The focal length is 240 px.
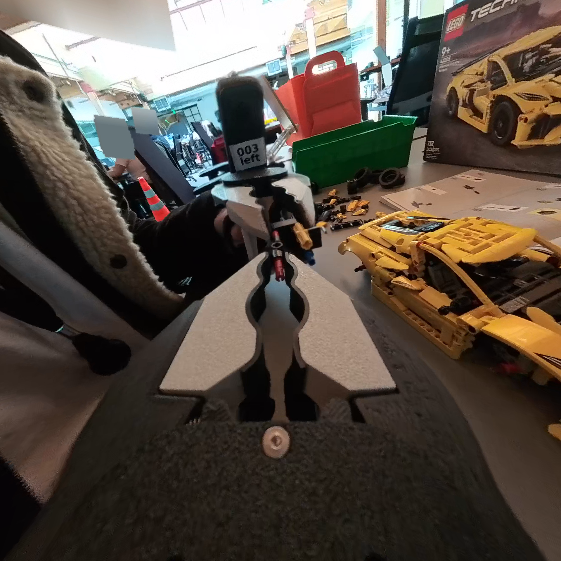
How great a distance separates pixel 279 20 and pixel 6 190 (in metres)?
6.90

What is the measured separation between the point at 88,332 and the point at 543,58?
0.68 metres

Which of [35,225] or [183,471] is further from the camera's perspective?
[35,225]

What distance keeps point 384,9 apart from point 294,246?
6.01m

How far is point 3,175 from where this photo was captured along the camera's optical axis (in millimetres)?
176

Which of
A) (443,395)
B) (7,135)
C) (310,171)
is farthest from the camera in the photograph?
(310,171)

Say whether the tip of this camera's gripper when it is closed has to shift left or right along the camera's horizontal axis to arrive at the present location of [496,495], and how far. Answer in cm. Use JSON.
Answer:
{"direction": "right", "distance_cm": 4.3}

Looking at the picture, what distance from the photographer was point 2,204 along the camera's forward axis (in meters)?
0.18

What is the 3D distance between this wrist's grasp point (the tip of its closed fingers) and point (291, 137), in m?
1.31

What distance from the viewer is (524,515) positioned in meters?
0.12

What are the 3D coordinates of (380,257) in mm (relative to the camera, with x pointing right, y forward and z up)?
(103, 241, 24)

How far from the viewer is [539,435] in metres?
0.14

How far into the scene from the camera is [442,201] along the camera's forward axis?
39.0cm

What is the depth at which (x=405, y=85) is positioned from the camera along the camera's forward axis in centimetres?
143.3

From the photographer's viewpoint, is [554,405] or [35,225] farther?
[35,225]

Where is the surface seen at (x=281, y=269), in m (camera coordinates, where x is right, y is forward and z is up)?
(0.000, 0.134, 0.006)

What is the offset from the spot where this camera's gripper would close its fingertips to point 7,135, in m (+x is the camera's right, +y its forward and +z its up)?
(-0.204, 0.024, 0.094)

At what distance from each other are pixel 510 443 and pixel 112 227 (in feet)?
1.10

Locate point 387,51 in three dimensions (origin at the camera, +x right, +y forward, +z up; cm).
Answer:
(199.4, 439.5, 426.9)

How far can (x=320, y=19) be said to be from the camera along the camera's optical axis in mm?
4828

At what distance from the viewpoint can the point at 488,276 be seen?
7.70 inches

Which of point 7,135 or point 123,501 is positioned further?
point 7,135

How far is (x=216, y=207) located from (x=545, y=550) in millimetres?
367

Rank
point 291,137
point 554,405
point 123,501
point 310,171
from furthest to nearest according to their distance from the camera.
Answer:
point 291,137
point 310,171
point 554,405
point 123,501

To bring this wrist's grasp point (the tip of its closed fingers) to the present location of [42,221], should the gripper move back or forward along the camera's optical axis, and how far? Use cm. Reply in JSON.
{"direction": "forward", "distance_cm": 4.1}

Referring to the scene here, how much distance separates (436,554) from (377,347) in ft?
0.15

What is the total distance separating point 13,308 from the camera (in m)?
0.18
